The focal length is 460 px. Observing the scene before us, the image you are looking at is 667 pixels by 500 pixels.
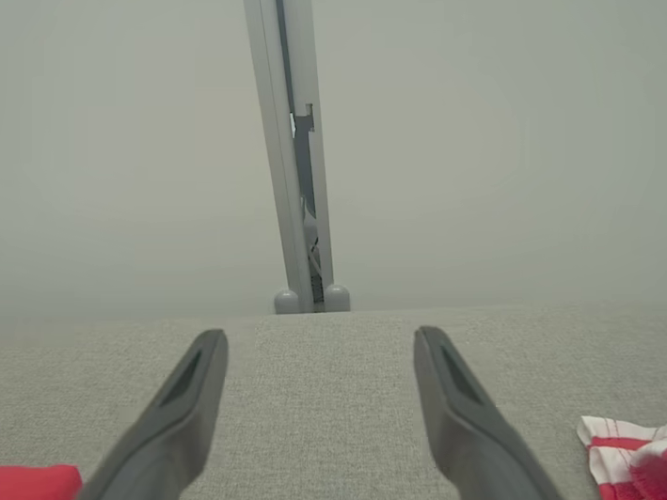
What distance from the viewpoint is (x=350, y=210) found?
0.66 m

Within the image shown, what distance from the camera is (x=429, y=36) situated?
1.874 feet

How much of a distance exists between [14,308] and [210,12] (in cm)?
54.7

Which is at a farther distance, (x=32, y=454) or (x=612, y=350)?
(x=612, y=350)

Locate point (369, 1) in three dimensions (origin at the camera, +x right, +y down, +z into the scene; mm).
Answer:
(40, -281, 560)

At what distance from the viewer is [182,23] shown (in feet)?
1.86

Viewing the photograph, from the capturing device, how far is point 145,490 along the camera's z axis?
0.208 ft

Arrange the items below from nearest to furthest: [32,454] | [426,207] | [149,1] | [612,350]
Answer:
[32,454]
[612,350]
[149,1]
[426,207]

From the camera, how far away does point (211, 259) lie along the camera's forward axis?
68.6 centimetres

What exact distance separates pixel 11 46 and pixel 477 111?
580 mm

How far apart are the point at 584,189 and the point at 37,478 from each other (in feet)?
2.19

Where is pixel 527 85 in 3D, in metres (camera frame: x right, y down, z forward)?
(0.232, -0.197, 0.588)

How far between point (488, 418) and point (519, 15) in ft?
1.95

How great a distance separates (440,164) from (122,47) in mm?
421

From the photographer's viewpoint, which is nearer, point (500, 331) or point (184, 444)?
point (184, 444)

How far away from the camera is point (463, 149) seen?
2.037 feet

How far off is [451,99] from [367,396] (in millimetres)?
432

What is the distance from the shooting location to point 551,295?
697mm

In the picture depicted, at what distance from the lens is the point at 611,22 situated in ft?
1.84

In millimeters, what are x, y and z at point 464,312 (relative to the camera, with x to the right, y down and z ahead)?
(112, 54, 401)

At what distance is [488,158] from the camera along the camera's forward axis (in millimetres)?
624

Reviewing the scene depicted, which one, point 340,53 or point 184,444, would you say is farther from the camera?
point 340,53

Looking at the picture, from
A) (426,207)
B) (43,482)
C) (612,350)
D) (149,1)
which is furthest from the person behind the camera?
(426,207)
